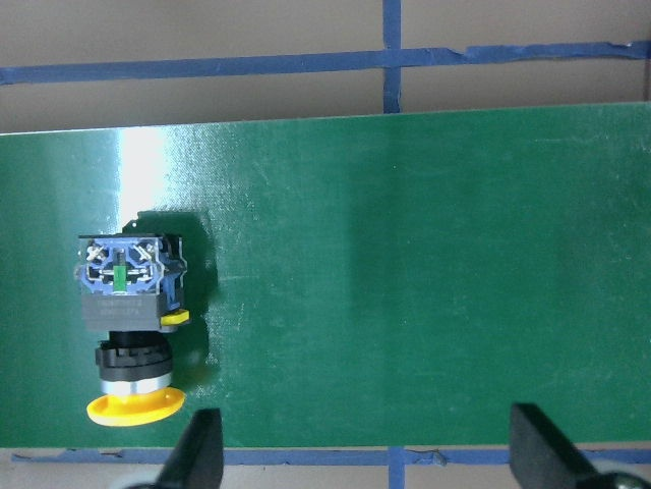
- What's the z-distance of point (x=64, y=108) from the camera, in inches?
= 11.0
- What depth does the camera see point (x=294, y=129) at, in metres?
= 0.206
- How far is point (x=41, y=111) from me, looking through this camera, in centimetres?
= 28.0
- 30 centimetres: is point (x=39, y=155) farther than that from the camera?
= no
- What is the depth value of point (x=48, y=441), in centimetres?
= 22.5
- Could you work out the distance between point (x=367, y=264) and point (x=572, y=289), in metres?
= 0.090
